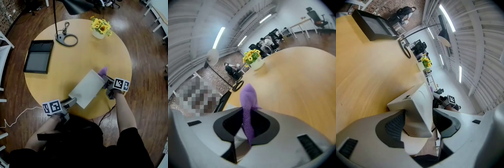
the point at [224, 54] depth estimate (millimeters) ... 3444
further back: the point at [290, 79] or the point at [241, 88] ... point at [241, 88]
depth to the point at [276, 47] (millimeters) ... 1994
lens-to-point at [267, 84] distance (millimeters) ... 222
larger camera distance the point at [271, 70] or the point at [265, 95] ... point at [271, 70]
